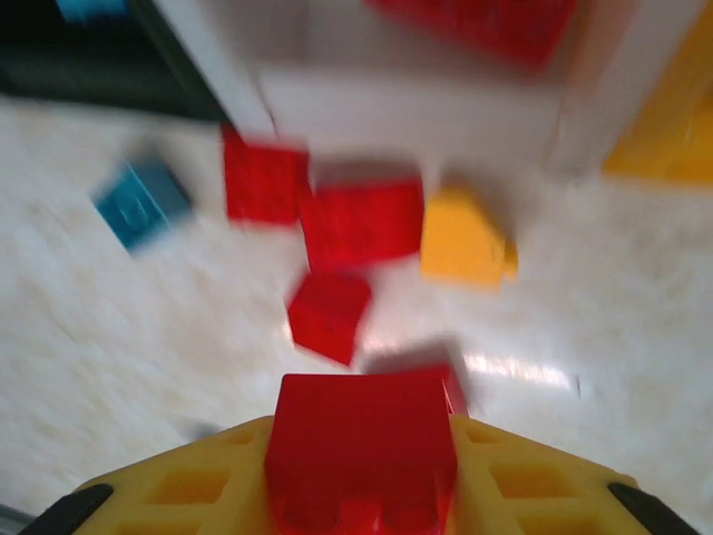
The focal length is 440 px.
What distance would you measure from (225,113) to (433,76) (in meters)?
0.078

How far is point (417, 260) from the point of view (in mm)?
191

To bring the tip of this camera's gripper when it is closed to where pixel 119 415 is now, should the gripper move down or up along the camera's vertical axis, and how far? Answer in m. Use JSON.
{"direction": "down", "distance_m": 0.058}

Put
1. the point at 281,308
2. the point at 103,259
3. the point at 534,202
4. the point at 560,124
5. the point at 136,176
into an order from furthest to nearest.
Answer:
the point at 103,259 → the point at 281,308 → the point at 136,176 → the point at 534,202 → the point at 560,124

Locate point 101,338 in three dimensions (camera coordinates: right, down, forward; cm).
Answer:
(-15.5, 4.0, 26.4)

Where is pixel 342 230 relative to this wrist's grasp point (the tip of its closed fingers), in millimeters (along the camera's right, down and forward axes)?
(-6, -52, 83)

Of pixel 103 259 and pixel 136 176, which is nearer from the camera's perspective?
pixel 136 176

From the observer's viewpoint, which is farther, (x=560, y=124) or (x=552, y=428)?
(x=552, y=428)

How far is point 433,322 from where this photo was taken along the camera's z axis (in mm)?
199

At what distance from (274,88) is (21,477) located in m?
0.383

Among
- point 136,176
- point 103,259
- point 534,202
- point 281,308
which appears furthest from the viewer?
point 103,259

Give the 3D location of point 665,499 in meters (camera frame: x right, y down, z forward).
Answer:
(0.139, 0.103, 0.196)

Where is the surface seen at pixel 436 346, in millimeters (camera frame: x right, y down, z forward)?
(37, 34, 203)

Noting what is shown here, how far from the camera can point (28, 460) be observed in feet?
1.087

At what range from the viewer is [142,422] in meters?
0.280

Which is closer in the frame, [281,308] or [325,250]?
[325,250]

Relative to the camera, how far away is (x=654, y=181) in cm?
12.7

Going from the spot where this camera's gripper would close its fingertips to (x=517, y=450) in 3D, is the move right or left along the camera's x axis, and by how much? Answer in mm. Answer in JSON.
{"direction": "right", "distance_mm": 27}

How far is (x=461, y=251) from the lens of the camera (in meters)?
0.152

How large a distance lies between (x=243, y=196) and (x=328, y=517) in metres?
0.138

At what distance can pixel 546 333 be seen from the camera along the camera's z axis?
0.186 m

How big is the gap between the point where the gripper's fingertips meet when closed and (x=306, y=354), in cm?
13.4

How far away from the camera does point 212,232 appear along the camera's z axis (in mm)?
217

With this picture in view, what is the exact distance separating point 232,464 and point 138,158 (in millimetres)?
190

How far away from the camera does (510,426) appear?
0.206 m

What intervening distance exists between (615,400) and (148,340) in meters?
0.242

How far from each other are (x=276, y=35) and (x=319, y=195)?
2.30 inches
